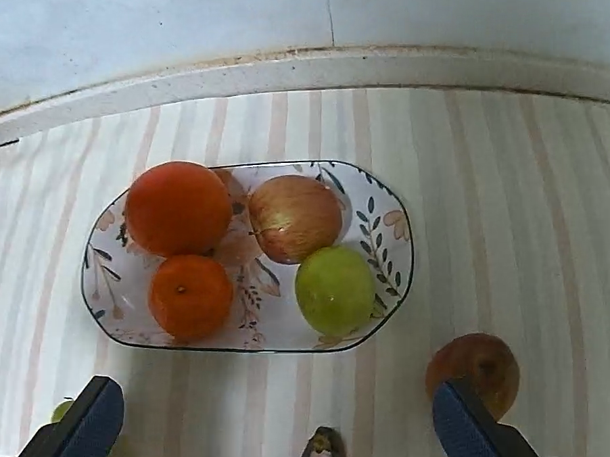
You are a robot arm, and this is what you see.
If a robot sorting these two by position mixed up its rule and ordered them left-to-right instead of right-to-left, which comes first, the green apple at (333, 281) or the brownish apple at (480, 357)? the green apple
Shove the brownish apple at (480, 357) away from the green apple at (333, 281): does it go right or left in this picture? right
